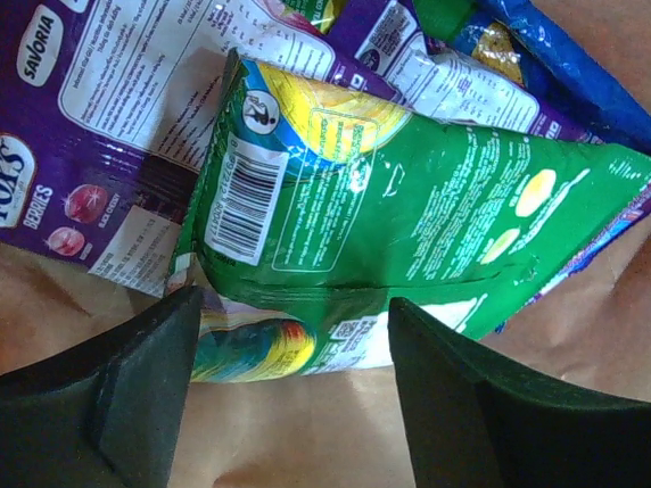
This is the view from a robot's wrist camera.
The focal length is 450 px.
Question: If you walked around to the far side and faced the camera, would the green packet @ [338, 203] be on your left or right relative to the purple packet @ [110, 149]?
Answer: left

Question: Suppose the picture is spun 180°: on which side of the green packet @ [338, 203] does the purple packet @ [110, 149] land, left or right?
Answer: right

